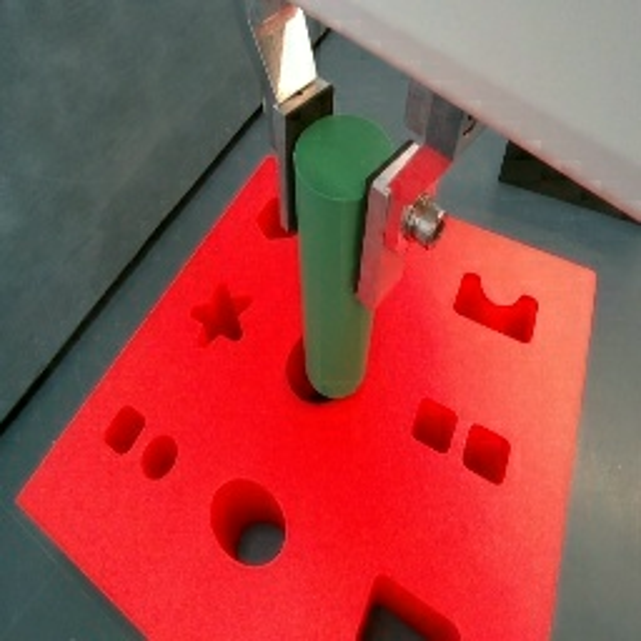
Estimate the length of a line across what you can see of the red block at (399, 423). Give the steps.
Physical size ≈ 24.0 cm
Endpoints: (101, 385), (573, 446)
Size in the image = √((573 − 101)² + (446 − 385)²) = 476 px
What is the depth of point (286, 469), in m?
0.185
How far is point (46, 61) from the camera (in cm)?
29.8
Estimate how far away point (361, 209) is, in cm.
12.1
